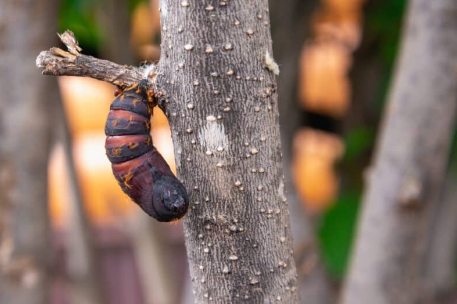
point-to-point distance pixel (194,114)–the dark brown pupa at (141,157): 0.9 inches
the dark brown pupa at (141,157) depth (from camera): 9.8 inches
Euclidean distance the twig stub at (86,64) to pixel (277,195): 2.4 inches
